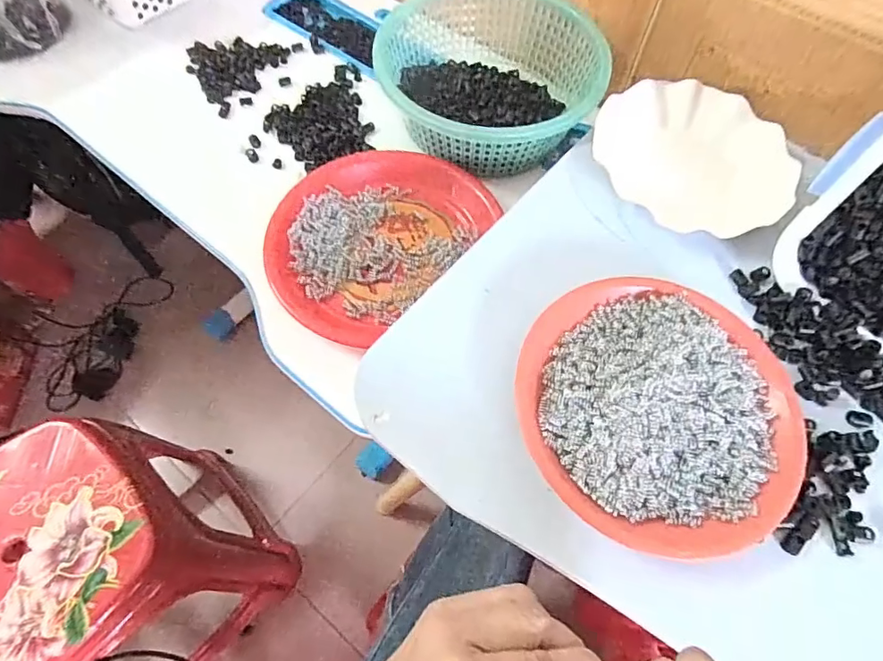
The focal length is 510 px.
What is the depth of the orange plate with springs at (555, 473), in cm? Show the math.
Edges: (516, 414), (803, 414)
Actual size ≈ 20.3 cm
Size in pixels = 803 - 516 = 287 px
Distance from the camera = focal length * actual size / size in pixels = 510 * 20.3 / 287 = 36.1 cm
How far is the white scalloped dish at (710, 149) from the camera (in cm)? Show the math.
Edges: (593, 158), (798, 159)
Actual size ≈ 19.2 cm
Size in pixels = sqrt((798 - 593)^2 + (159 - 158)^2) = 205 px
Distance from the camera = focal length * actual size / size in pixels = 510 * 19.2 / 205 = 47.8 cm
